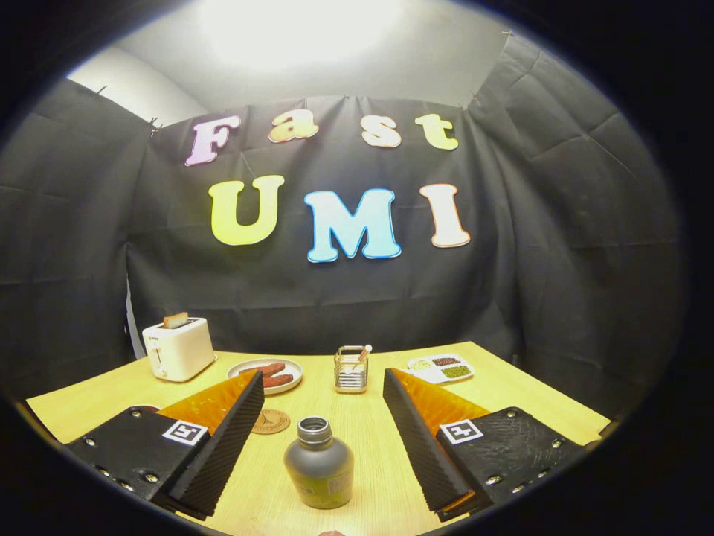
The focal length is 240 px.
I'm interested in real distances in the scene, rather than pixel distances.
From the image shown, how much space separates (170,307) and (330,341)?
74.3cm

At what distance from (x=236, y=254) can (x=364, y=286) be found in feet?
1.663

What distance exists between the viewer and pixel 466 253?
2.744 ft

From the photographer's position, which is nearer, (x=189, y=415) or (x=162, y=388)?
(x=189, y=415)

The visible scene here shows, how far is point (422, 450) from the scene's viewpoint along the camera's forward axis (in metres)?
0.068

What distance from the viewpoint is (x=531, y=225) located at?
677 millimetres

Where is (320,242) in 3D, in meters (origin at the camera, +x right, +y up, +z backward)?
(-0.130, 0.106, -0.861)

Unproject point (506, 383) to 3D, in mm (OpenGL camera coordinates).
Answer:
(354, -291, -419)

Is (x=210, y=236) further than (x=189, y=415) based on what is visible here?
Yes

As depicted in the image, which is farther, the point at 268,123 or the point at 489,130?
the point at 268,123

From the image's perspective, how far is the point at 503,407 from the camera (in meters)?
0.333

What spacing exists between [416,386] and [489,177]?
1.042 meters

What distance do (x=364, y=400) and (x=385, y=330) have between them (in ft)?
1.324

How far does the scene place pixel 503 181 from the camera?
813 millimetres

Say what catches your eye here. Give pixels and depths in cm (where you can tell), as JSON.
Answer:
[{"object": "white tray", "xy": [440, 368], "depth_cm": 53.9}, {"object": "small wire rack", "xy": [351, 370]}, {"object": "bottle", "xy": [319, 463]}, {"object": "plate", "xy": [265, 372]}, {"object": "round brown coaster", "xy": [270, 421], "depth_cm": 34.9}, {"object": "white toaster", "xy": [178, 348], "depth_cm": 48.0}]

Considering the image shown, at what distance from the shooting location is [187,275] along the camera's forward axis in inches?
33.79

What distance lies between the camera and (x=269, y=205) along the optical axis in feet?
2.879

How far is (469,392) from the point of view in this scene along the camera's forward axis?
1.385 feet
